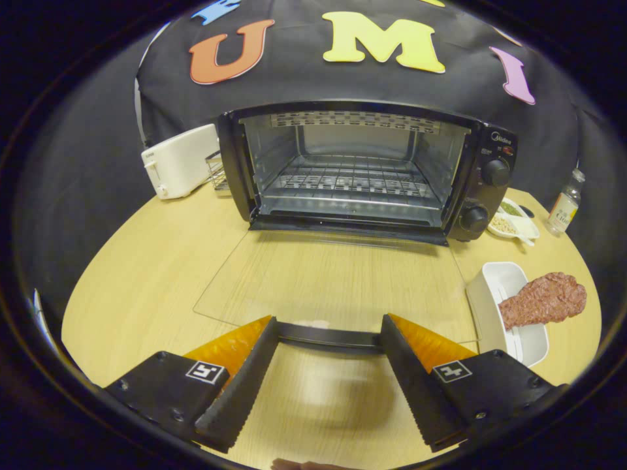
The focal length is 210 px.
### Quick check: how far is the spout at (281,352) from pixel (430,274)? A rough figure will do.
I don't see any spout in this image.

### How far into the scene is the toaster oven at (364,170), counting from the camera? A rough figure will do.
38 cm

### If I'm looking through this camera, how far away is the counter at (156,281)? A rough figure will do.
24 cm

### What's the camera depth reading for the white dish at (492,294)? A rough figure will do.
14 cm

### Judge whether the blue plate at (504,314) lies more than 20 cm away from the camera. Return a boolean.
I'd need a view that shows the blue plate, and this one doesn't.

